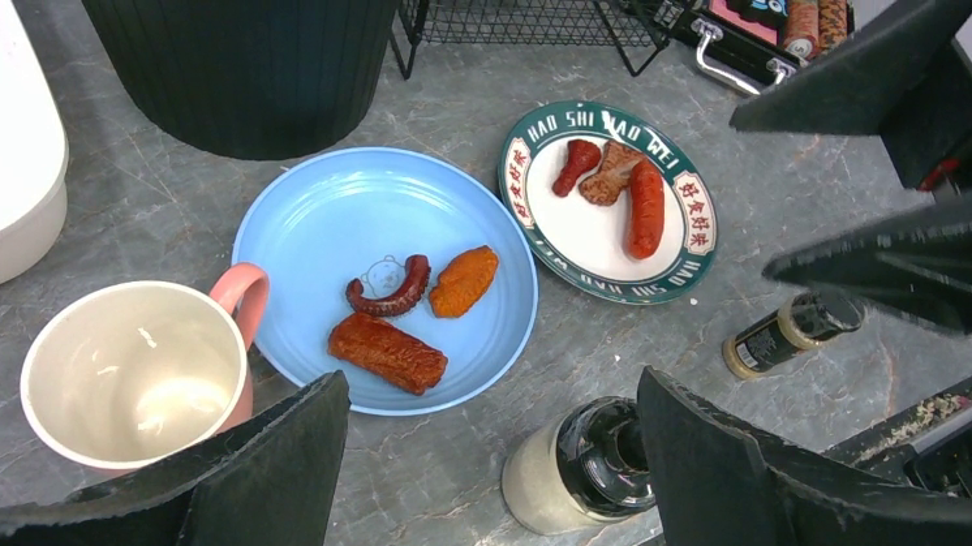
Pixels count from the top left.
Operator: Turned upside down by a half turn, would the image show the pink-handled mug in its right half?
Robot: yes
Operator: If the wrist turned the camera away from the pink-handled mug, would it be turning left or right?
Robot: right
